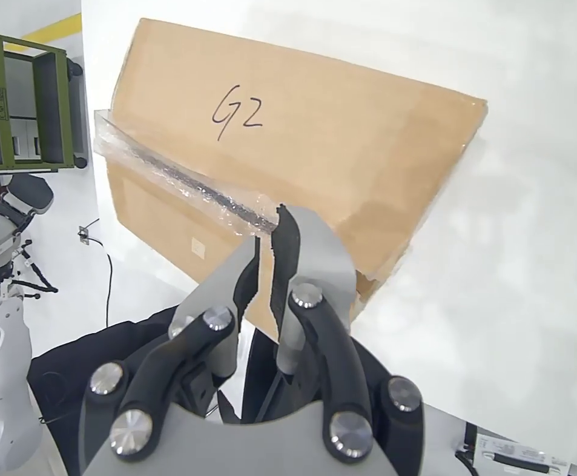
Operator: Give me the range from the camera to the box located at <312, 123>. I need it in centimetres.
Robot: 20.5cm
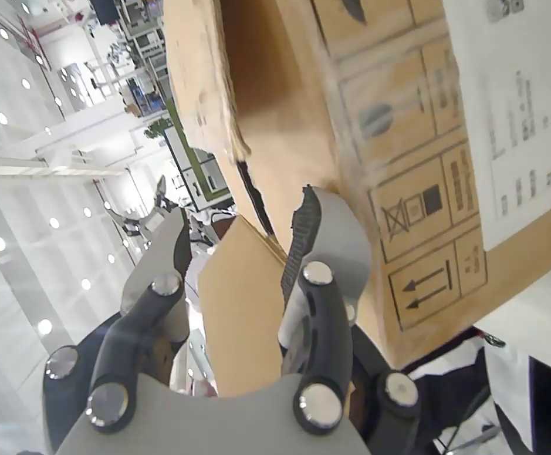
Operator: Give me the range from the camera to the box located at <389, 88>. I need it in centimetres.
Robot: 9.6cm
